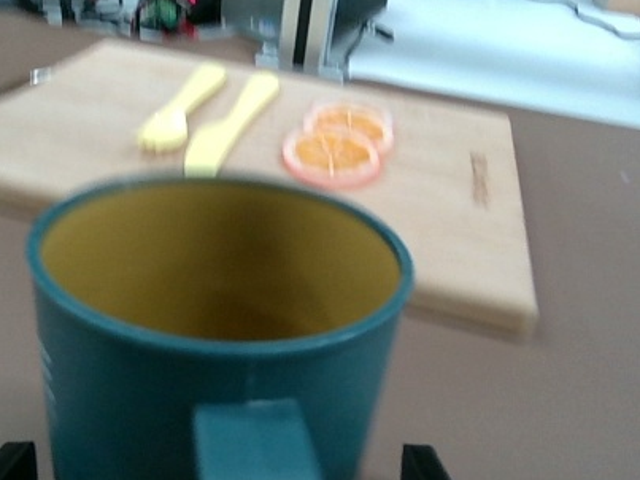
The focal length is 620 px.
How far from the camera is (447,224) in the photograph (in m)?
0.32

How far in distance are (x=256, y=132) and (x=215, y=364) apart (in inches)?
11.36

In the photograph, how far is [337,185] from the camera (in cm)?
33.4

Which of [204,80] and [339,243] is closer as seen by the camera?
[339,243]

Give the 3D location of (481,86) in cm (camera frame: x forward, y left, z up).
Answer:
(58.2, -14.7, 14.0)

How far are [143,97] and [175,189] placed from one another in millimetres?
271

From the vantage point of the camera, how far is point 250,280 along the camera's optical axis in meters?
0.17

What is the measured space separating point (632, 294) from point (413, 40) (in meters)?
0.45

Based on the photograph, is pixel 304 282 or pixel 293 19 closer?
pixel 304 282

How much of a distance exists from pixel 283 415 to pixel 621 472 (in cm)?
16.7

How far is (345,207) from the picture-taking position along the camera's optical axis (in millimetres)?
155

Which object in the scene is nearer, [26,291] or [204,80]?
[26,291]

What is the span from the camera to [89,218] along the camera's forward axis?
0.460ft

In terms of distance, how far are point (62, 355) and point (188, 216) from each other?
0.06 meters

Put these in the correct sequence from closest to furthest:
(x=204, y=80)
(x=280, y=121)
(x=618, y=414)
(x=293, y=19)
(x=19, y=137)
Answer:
(x=618, y=414)
(x=19, y=137)
(x=280, y=121)
(x=204, y=80)
(x=293, y=19)

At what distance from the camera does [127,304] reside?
15.2 cm

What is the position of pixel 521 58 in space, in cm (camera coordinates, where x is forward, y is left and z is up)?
(68.6, -21.5, 19.5)

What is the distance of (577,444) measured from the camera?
0.746ft

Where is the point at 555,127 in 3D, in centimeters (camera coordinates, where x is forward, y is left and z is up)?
(49.7, -18.0, 8.7)

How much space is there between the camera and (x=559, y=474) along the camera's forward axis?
214 mm

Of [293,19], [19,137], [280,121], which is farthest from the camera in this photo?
[293,19]

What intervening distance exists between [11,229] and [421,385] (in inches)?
7.94

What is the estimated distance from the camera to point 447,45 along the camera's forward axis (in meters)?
0.69
